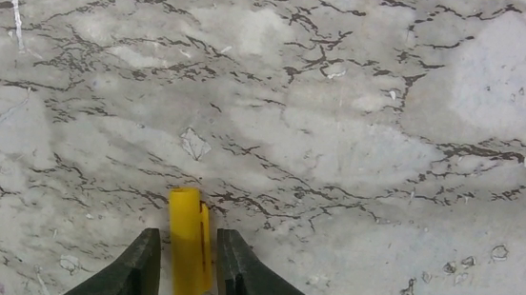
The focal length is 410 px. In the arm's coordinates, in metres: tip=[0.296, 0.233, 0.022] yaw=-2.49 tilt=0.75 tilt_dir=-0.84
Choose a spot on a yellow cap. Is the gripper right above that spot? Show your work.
Yellow cap: at (187, 207)
Where the gripper would land: (190, 236)
Gap right in the image ≈ -0.001 m
Gap up in the image ≈ 0.010 m
Image right, in the arm's axes = (cos(yaw), sin(yaw)) = (cos(-2.49), sin(-2.49)) = (-0.795, -0.606)
Image up, in the arm's axes = (-sin(yaw), cos(yaw)) = (0.606, -0.795)
Move = gap right × image right + gap up × image up = -0.001 × (-0.795, -0.606) + 0.010 × (0.606, -0.795) = (0.007, -0.007) m
Goal = tip + move = (0.296, 0.233) + (0.007, -0.007) = (0.303, 0.226) m
Length of the move = √(0.007² + (-0.007)²) = 0.010 m
Lined up (within 0.02 m)? 0.010 < 0.02, so yes
